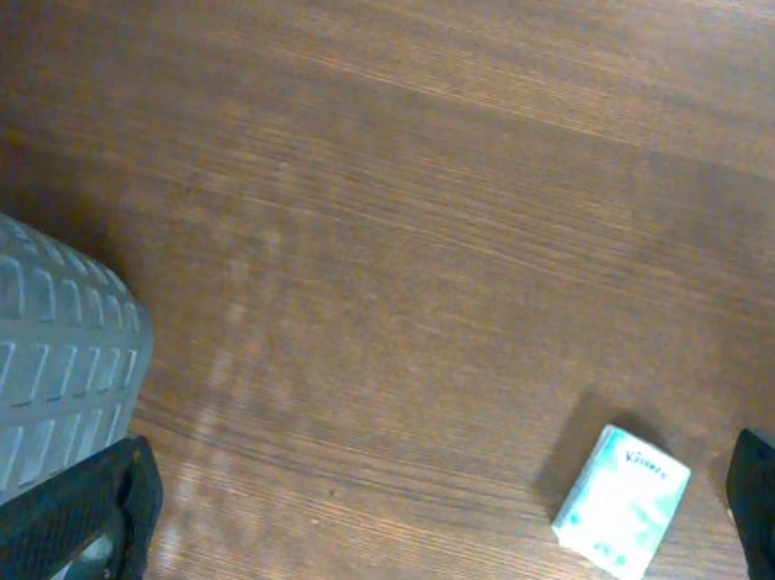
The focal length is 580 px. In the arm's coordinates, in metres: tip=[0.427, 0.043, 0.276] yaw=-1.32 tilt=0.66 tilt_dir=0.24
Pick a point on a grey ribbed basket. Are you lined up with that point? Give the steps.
Grey ribbed basket: pixel (15, 327)
Going straight down, the gripper lands at: (441, 401)
Error right in the picture ≈ -0.166 m
Error up in the picture ≈ 0.032 m
Picture right, in the arm's axes = (cos(yaw), sin(yaw)) = (cos(-1.32), sin(-1.32)) = (0.248, -0.969)
Picture up, in the arm's axes = (-sin(yaw), cos(yaw)) = (0.969, 0.248)
Move = error right · picture right + error up · picture up = -0.166 · (0.248, -0.969) + 0.032 · (0.969, 0.248) = (-0.010, 0.169) m
Goal = tip + move = (0.427, 0.043) + (-0.010, 0.169) = (0.417, 0.212) m
Length of the move = √((-0.010)² + 0.169²) = 0.169 m
Lined up (within 0.02 m)? 0.169 ≥ 0.02, so no
